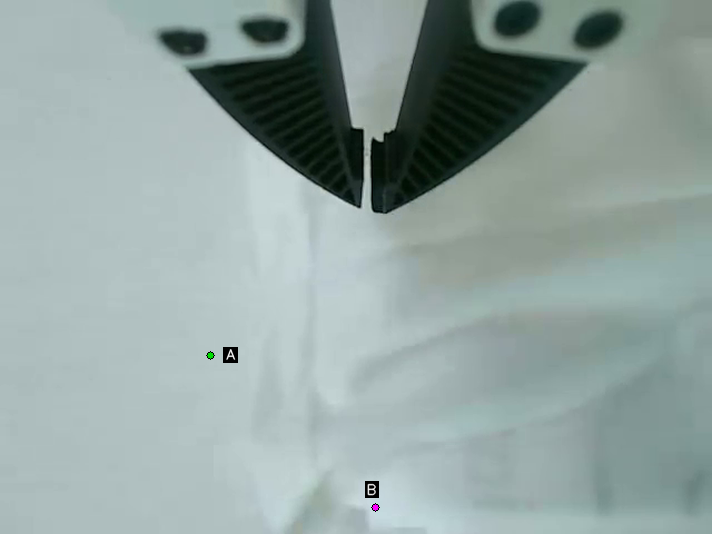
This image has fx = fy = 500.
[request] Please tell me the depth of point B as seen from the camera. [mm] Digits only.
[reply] 166
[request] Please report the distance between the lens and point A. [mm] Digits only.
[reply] 171
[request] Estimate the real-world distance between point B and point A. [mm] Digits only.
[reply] 75
